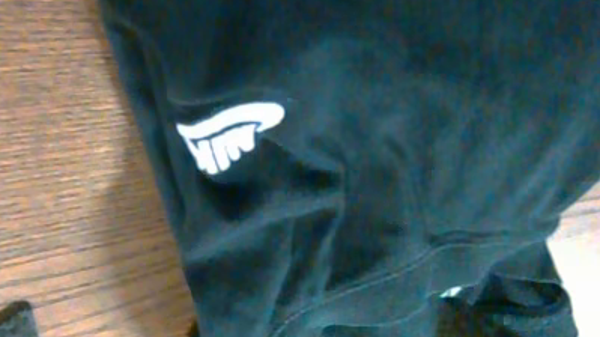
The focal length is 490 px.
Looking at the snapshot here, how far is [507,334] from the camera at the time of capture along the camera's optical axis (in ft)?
0.265

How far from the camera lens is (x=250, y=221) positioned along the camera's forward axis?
133mm

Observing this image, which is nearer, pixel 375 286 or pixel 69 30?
pixel 69 30

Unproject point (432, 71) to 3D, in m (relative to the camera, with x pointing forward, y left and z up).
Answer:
(0.131, -0.034, 0.025)

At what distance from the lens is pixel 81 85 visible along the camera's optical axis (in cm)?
12.6

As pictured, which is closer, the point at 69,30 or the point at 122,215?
the point at 69,30

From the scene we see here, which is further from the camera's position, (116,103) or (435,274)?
(435,274)

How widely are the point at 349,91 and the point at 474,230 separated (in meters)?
0.074

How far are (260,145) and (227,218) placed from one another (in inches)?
0.87

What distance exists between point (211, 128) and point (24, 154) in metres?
0.055

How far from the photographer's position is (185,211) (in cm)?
13.4

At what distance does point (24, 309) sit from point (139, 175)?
0.214ft

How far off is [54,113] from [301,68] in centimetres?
6.9

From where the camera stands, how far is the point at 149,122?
13.1 centimetres

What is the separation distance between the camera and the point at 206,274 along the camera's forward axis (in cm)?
14.0

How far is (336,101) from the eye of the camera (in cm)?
12.5

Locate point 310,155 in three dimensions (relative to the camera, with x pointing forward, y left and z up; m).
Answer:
(0.133, -0.002, 0.004)

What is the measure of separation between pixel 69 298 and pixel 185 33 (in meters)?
0.098

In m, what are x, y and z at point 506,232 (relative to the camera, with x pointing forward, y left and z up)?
(0.176, -0.069, -0.022)

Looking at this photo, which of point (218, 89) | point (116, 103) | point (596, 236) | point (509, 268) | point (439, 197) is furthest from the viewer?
point (596, 236)

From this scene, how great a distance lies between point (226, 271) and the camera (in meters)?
0.141

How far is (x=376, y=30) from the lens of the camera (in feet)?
0.400

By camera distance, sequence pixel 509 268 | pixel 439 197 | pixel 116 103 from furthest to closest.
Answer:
pixel 509 268 > pixel 439 197 > pixel 116 103
